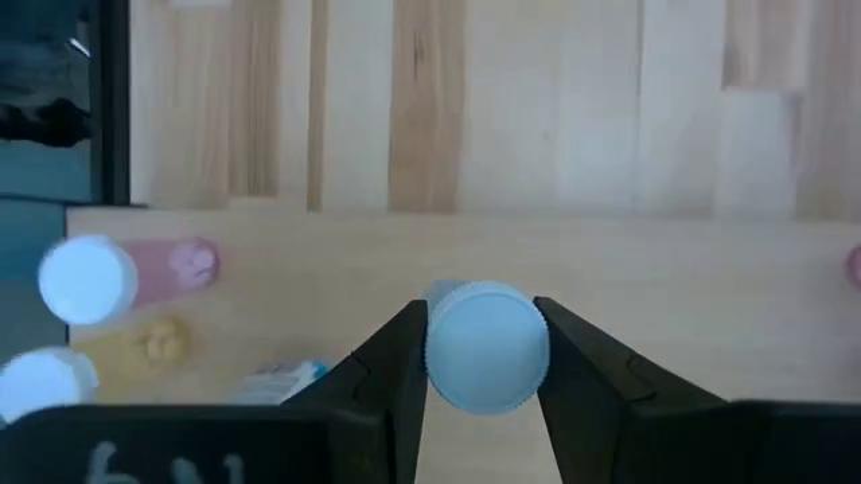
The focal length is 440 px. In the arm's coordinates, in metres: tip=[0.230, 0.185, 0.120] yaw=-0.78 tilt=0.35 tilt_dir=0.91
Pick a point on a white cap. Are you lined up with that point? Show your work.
White cap: pixel (486, 346)
Spot straight below the gripper: (478, 320)
Error right in the image ~ 0.001 m
Error up in the image ~ -0.001 m
Image right, in the arm's axes = (cos(yaw), sin(yaw)) = (cos(-0.78), sin(-0.78)) = (0.711, -0.703)
Image up, in the arm's axes = (-sin(yaw), cos(yaw)) = (0.703, 0.711)
Move = error right * image right + error up * image up = 0.001 * (0.711, -0.703) + (-0.001) * (0.703, 0.711) = (0.000, -0.001) m
New position = tip + move = (0.230, 0.185) + (0.000, -0.001) = (0.230, 0.184) m
Length of the move = sqrt(0.000**2 + (-0.001)**2) = 0.001 m
Lined up (within 0.02 m)? 0.001 < 0.02, so yes
